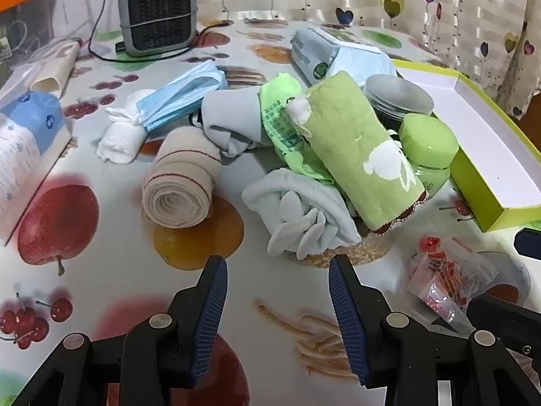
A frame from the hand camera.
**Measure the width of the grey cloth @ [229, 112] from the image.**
In reality, the grey cloth @ [229, 112] is 0.043 meters wide.

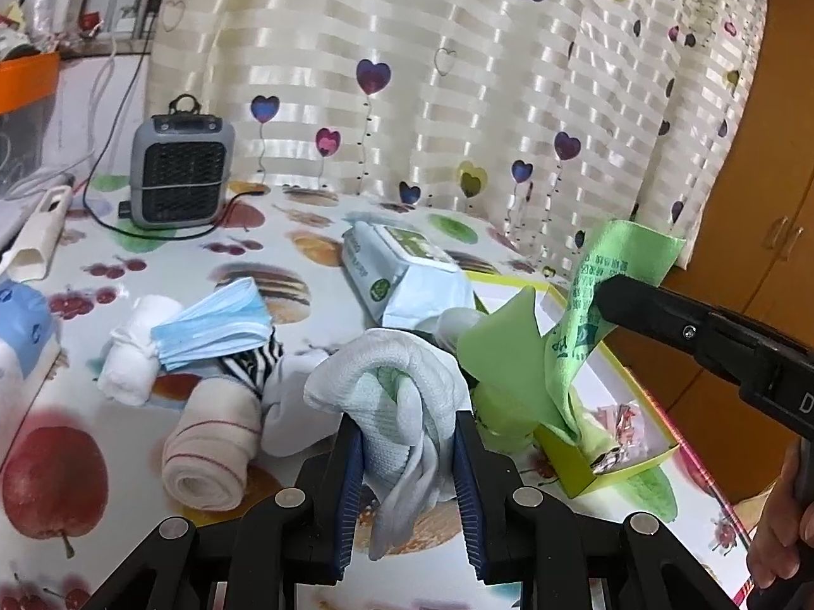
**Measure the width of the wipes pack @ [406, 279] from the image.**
In reality, the wipes pack @ [406, 279] is 0.094 meters wide.

